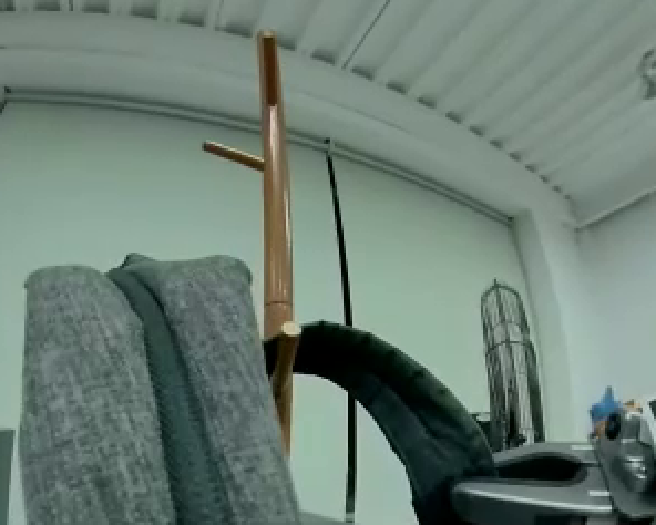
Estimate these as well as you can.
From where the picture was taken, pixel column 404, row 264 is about 1.94 m away.
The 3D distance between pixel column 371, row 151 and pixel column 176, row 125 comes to 1.15 m.
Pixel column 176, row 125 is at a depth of 1.56 m.
